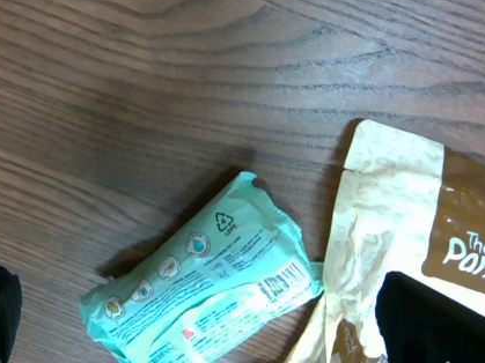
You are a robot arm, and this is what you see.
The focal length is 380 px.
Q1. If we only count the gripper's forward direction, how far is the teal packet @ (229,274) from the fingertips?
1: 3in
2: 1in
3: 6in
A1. 1

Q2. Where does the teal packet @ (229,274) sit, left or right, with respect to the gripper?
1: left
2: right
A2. 2

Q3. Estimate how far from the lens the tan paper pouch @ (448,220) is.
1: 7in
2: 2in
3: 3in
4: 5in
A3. 1

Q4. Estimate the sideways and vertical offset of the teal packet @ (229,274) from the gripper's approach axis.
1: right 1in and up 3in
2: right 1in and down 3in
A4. 2

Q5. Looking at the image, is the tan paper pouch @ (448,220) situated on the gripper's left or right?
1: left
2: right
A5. 2

